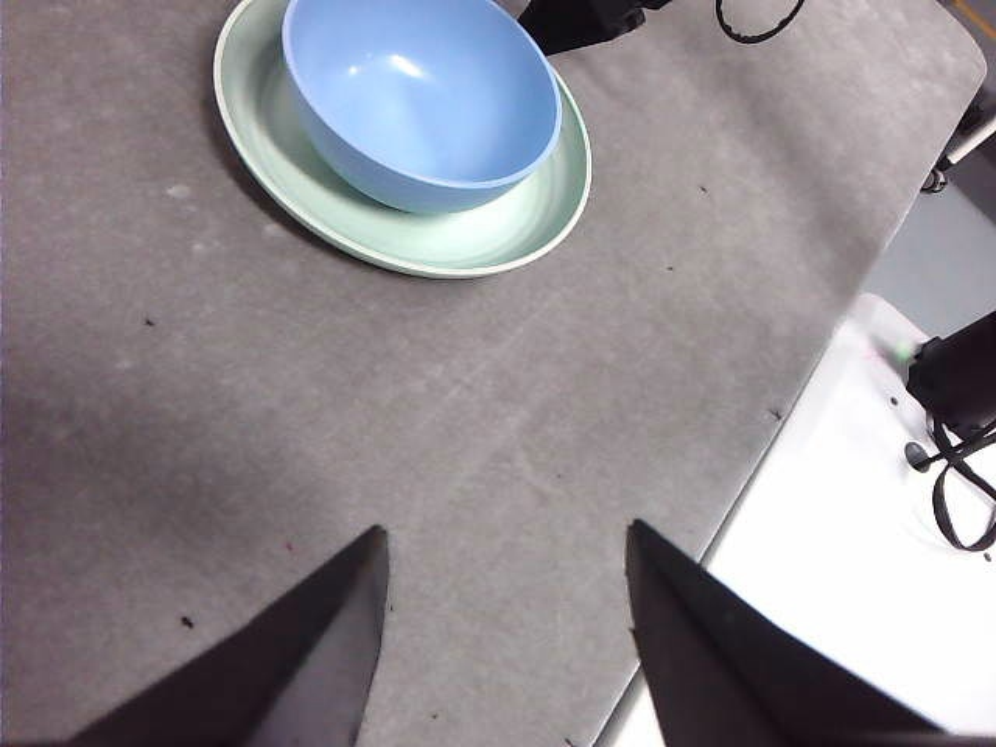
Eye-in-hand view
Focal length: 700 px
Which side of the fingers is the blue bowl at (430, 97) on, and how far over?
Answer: Left: 4.6 centimeters
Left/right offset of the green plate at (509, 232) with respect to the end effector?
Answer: Left: 0.1 centimeters
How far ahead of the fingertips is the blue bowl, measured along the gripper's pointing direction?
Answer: 32.6 centimeters
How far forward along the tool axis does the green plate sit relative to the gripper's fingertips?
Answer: 28.4 centimeters
